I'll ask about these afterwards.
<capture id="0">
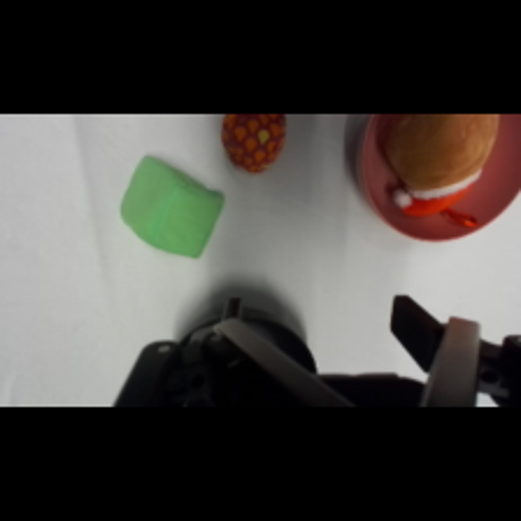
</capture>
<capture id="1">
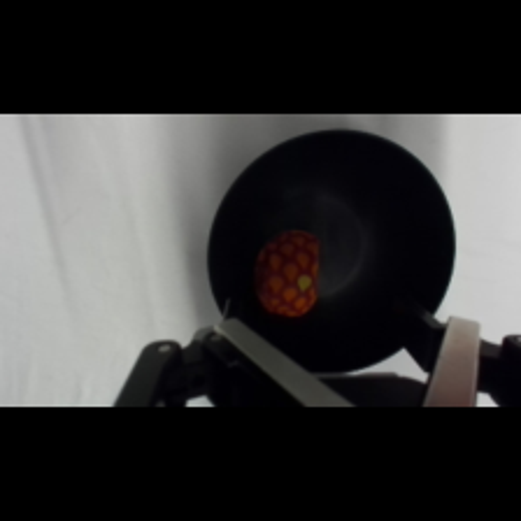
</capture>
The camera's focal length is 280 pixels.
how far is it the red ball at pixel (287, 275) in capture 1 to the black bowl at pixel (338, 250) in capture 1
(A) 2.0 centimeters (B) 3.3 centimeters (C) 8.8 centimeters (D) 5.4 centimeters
D
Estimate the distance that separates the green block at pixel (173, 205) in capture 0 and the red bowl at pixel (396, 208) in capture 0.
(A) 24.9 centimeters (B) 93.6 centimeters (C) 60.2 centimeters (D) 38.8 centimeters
A
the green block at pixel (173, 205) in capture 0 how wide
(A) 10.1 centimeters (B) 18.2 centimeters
A
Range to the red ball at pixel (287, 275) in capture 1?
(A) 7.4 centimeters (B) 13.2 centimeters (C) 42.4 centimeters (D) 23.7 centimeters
D
